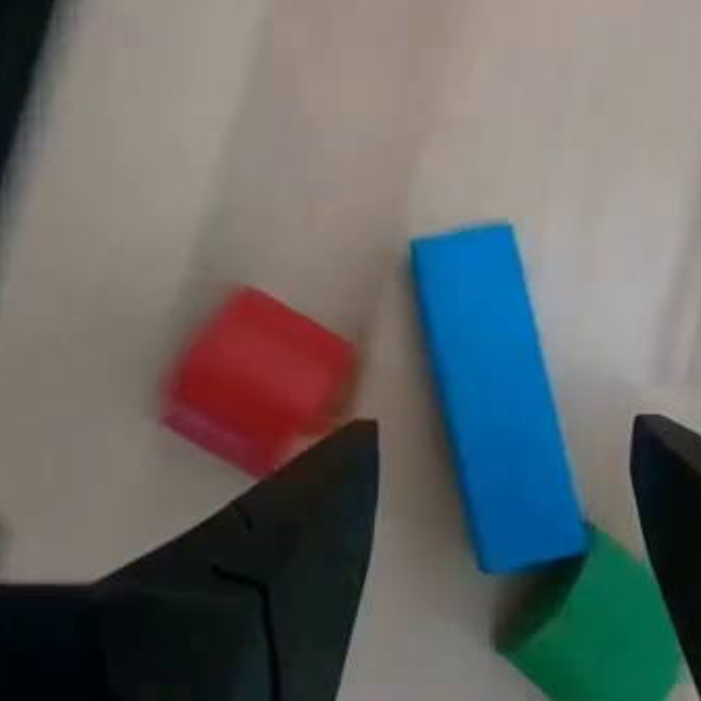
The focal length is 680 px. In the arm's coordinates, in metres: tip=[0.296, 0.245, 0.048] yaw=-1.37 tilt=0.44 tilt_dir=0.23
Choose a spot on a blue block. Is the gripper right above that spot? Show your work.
Blue block: at (522, 511)
Where the gripper would land: (496, 429)
Offset right in the picture ≈ 0.006 m
Offset up in the picture ≈ -0.016 m
Picture right, in the arm's axes = (cos(yaw), sin(yaw)) = (cos(-1.37), sin(-1.37)) = (0.199, -0.980)
Picture up, in the arm's axes = (-sin(yaw), cos(yaw)) = (0.980, 0.199)
Move = offset right * picture right + offset up * picture up = 0.006 * (0.199, -0.980) + (-0.016) * (0.980, 0.199) = (-0.014, -0.009) m
Goal = tip + move = (0.296, 0.245) + (-0.014, -0.009) = (0.282, 0.236) m
Length of the move = sqrt((-0.014)^2 + (-0.009)^2) = 0.017 m
Lined up (within 0.02 m)? 0.017 < 0.02, so yes
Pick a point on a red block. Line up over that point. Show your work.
Red block: at (262, 373)
Where the gripper would land: (496, 429)
Offset right in the picture ≈ -0.048 m
Offset up in the picture ≈ 0.012 m
Picture right, in the arm's axes = (cos(yaw), sin(yaw)) = (cos(-1.37), sin(-1.37)) = (0.199, -0.980)
Picture up, in the arm's axes = (-sin(yaw), cos(yaw)) = (0.980, 0.199)
Move = offset right * picture right + offset up * picture up = -0.048 * (0.199, -0.980) + 0.012 * (0.980, 0.199) = (0.002, 0.049) m
Goal = tip + move = (0.296, 0.245) + (0.002, 0.049) = (0.298, 0.294) m
Length of the move = sqrt(0.002^2 + 0.049^2) = 0.049 m
Lined up to begin with (within 0.02 m)? 0.049 >= 0.02, so no
